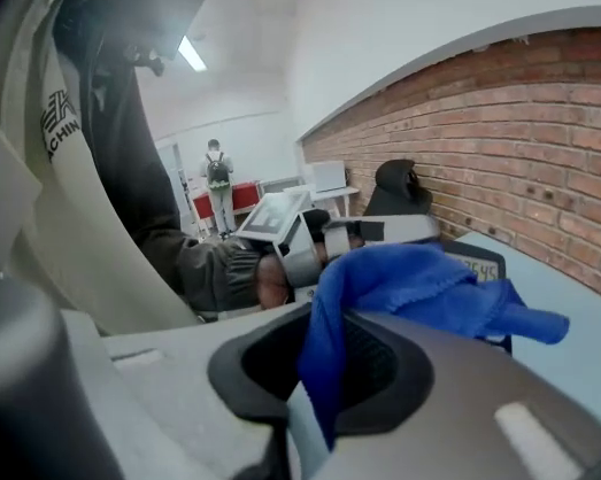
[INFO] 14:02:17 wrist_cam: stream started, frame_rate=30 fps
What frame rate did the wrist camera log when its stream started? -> 30 fps
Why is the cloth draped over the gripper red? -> It's actually blue, not red.
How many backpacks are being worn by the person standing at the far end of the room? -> Just one.
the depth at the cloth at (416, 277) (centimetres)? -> 10.0
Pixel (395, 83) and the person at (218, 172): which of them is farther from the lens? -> person at (218, 172)
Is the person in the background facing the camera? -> No, that person has their back to the camera.
